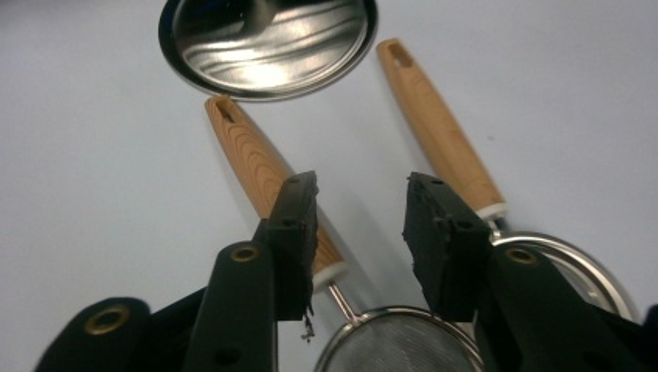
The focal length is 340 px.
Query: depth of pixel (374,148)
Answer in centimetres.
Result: around 18.7 centimetres
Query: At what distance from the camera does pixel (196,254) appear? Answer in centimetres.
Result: around 16.4 centimetres
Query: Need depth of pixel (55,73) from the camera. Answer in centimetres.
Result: around 21.3 centimetres
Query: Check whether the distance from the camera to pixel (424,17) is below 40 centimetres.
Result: yes
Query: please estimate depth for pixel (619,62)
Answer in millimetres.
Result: around 208 millimetres
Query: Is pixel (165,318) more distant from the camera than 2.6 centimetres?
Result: yes
